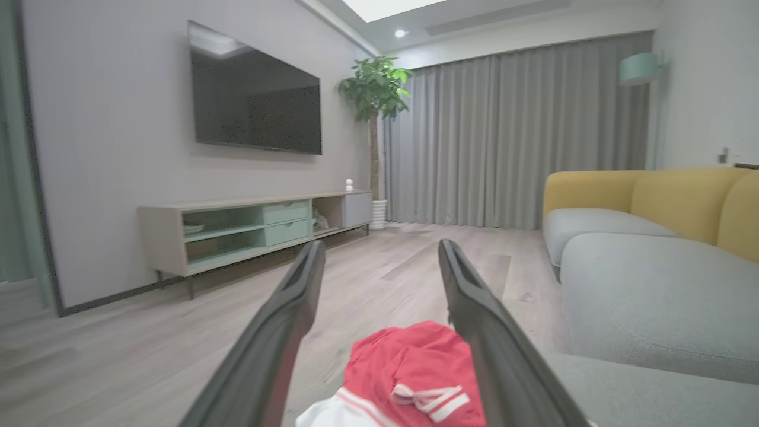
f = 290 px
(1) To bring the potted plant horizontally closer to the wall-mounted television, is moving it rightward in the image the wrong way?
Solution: Yes
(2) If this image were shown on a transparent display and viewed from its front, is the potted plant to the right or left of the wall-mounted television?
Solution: Right
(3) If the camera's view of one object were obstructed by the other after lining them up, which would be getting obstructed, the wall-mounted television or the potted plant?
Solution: The potted plant
